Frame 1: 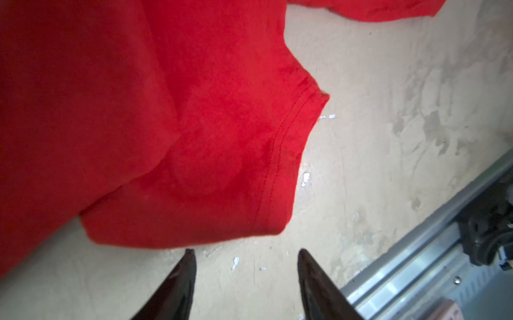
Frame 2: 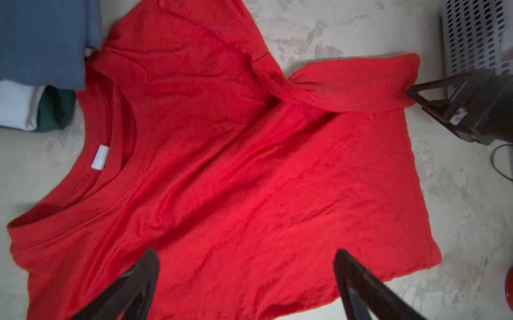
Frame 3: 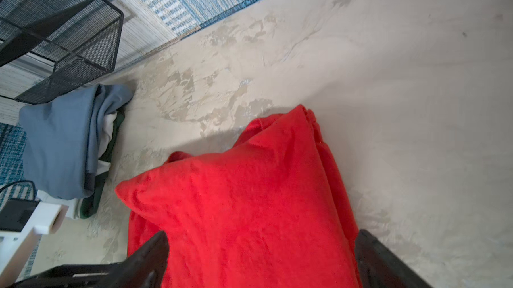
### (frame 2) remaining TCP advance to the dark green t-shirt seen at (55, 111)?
5.3 inches

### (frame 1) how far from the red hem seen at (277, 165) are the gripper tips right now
2.4 inches

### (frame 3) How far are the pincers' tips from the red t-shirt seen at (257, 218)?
3.8 inches

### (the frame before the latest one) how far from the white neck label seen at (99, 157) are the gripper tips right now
8.2 inches

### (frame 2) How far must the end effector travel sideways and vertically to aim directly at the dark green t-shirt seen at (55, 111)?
8.0 inches to the left, then 1.6 inches up

